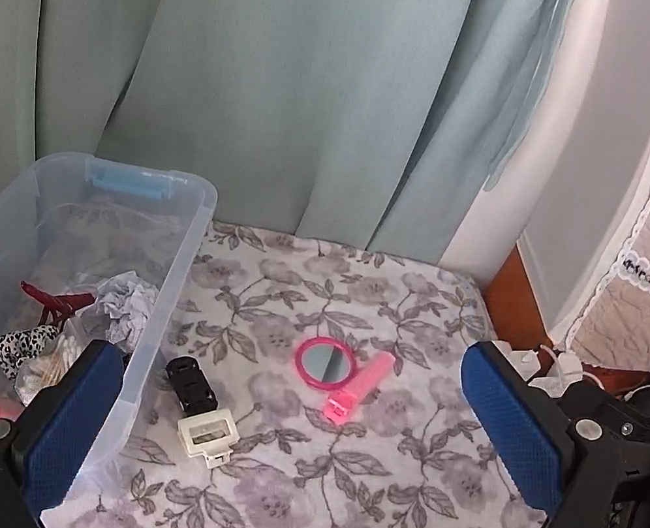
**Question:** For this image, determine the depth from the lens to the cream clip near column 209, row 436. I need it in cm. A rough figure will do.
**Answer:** Looks like 33 cm.

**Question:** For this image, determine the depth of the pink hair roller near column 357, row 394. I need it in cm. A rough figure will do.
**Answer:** Looks like 41 cm.

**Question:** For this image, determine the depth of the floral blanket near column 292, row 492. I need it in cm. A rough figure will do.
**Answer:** Looks like 33 cm.

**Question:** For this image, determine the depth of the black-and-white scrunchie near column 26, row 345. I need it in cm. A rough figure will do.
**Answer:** Looks like 30 cm.

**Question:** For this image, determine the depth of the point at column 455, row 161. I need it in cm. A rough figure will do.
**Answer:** Looks like 49 cm.

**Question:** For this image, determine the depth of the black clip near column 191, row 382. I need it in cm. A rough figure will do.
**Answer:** Looks like 37 cm.

